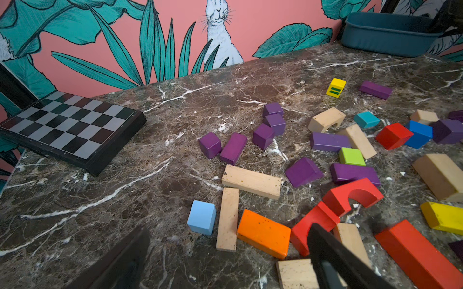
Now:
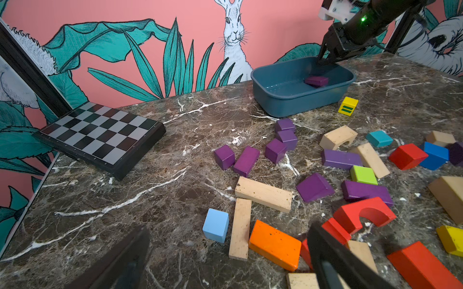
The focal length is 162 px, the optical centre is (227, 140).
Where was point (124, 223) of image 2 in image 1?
[101, 222]
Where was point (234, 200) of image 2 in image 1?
[221, 190]
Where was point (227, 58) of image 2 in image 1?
[211, 39]
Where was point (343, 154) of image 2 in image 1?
[332, 136]
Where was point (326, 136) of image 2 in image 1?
[315, 118]
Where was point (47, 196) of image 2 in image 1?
[12, 198]
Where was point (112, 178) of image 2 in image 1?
[87, 173]
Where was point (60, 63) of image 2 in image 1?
[16, 46]
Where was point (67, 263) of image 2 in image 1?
[37, 270]
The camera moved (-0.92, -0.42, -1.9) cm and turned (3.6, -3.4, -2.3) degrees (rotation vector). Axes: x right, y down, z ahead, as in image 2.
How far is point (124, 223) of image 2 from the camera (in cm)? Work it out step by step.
Match in image 1: (101, 222)
Lens distortion: small, but non-square pixels can throw off triangulation
Estimated depth ≈ 25.8 cm
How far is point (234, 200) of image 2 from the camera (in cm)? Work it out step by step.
Match in image 1: (221, 190)
Lens distortion: small
Corrected for the turn = (221, 190) rotated by (-3.6, 3.4, 2.3) degrees = (228, 201)
Shift in x = 228 - 234 = -6 px, too small to triangulate
Estimated depth ≈ 27.2 cm
